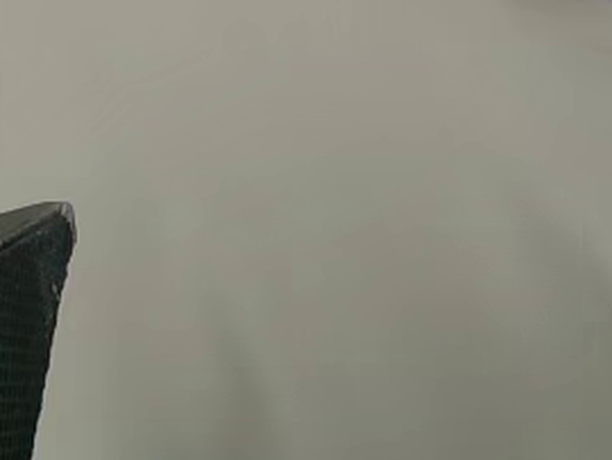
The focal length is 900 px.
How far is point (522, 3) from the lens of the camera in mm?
217

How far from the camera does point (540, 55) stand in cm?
20.8

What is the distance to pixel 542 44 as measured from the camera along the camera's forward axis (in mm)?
210

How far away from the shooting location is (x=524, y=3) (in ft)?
0.71

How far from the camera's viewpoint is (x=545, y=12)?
0.704 ft
